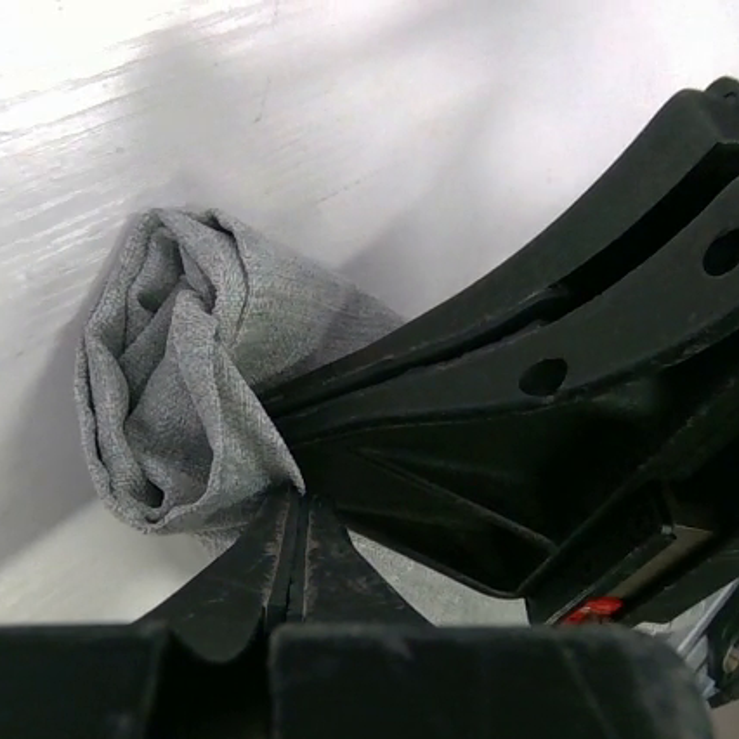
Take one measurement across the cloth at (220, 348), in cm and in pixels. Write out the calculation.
True size ≈ 7.1 cm
Edge pixels: (121, 519), (280, 246)
Apparent size = √((280 - 121)² + (519 - 246)²) = 316 px
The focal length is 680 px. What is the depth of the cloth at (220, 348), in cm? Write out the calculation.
Distance = focal length × true size / apparent size = 680 × 7.1 / 316 = 15.3 cm
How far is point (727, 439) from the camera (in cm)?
11.6
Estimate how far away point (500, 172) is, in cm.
22.0
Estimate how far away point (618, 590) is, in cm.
13.8
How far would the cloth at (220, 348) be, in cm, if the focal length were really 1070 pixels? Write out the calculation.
Distance = focal length × true size / apparent size = 1070 × 7.1 / 316 = 24.0 cm
